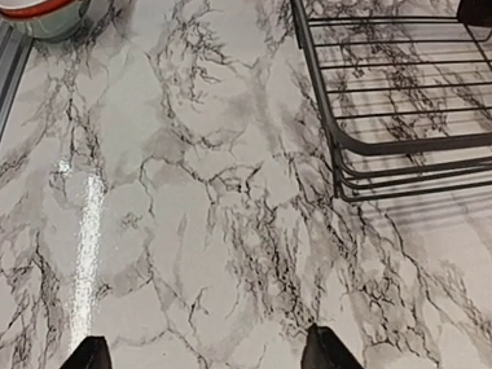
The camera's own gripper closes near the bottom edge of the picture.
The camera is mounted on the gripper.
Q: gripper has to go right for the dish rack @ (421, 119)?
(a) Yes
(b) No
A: a
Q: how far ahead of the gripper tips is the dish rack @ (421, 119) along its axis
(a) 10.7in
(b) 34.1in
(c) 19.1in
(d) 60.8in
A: a
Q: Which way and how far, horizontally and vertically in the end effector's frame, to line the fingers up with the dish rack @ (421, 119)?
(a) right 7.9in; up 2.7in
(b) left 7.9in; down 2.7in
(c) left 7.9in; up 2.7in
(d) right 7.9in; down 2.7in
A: d
